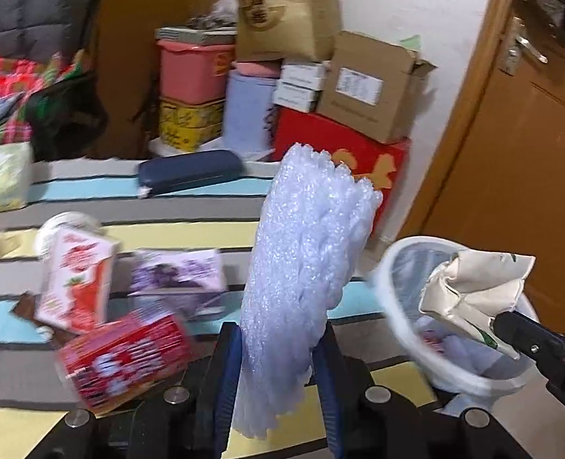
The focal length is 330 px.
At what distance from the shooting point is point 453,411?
266mm

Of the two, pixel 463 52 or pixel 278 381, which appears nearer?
pixel 278 381

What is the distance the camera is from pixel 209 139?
1.10 m

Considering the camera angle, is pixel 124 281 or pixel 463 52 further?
pixel 463 52

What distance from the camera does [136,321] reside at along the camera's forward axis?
0.598 ft

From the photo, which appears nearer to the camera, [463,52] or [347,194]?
[347,194]

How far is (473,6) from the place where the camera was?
67.7 cm

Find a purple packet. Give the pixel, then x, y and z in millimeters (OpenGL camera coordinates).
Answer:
[180,275], at (-76, -34, -240)

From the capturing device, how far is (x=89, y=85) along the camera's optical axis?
2.221ft

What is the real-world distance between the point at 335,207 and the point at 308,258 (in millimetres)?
19

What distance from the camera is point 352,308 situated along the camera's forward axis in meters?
0.30

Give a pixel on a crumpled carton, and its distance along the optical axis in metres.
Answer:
(473, 285), 0.164 metres

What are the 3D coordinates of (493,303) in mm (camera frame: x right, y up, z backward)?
(126, -43, -166)

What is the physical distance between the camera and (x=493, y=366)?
0.35 meters

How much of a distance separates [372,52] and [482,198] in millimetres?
544

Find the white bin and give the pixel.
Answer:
(397, 299)

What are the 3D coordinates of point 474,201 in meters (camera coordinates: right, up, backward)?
(0.596, 0.092, -0.911)

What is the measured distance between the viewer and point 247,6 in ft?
2.50

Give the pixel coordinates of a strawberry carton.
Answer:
(77, 283)

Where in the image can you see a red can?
[126, 361]

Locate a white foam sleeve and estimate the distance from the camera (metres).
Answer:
(305, 261), 0.104 metres

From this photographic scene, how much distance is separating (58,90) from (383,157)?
2.724ft
